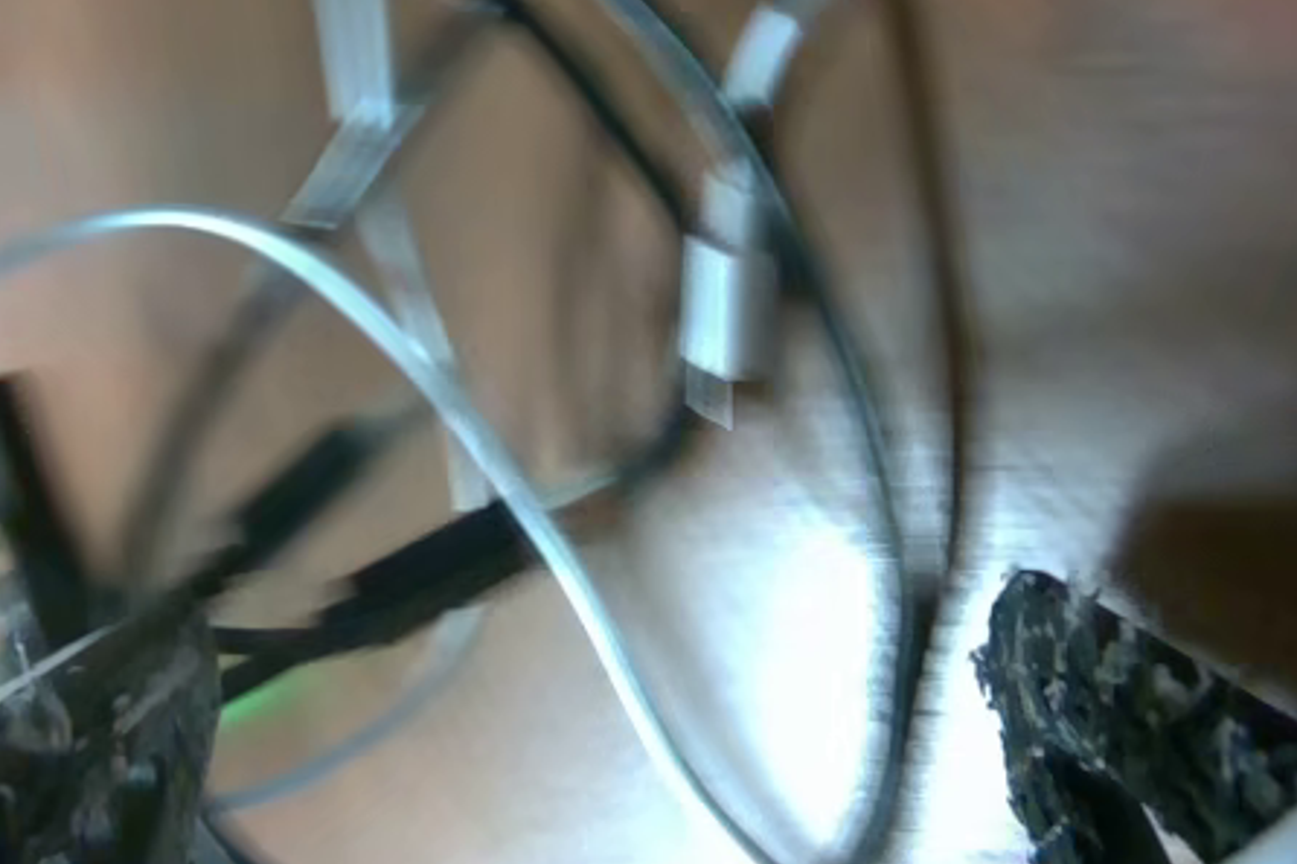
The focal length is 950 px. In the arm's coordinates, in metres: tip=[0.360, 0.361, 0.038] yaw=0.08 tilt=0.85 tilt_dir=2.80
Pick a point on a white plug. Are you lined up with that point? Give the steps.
White plug: at (725, 306)
Spot straight below the gripper: (822, 580)
Error right in the picture: about -0.016 m
Error up in the picture: about 0.035 m
Picture right, in the arm's axes = (cos(yaw), sin(yaw)) = (cos(0.08), sin(0.08)) = (0.997, 0.080)
Picture up, in the arm's axes = (-sin(yaw), cos(yaw)) = (-0.080, 0.997)
Move = error right * picture right + error up * picture up = -0.016 * (0.997, 0.080) + 0.035 * (-0.080, 0.997) = (-0.019, 0.034) m
Goal = tip + move = (0.360, 0.361) + (-0.019, 0.034) = (0.341, 0.395) m
Distance to move = sqrt((-0.019)^2 + 0.034^2) = 0.039 m
Lined up (within 0.02 m)? 0.039 >= 0.02, so no
